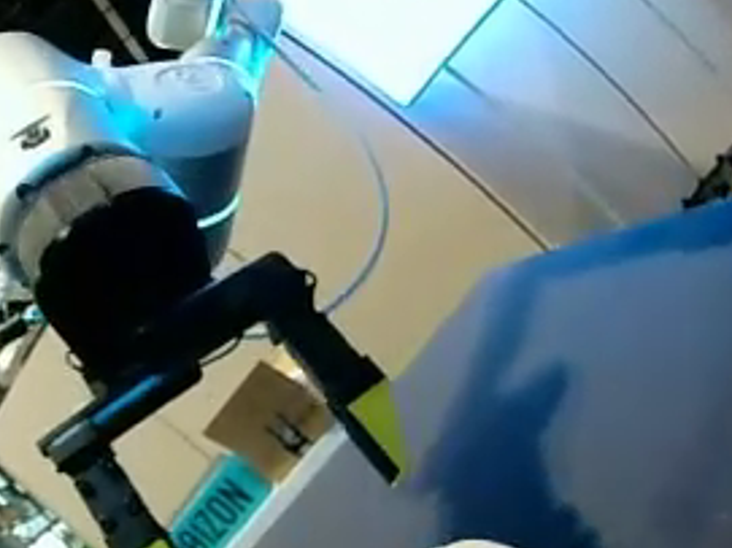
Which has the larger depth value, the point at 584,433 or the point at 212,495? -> The point at 212,495.
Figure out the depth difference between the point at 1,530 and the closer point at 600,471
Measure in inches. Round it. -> 226 inches.
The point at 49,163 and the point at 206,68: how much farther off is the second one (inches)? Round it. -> 6 inches.
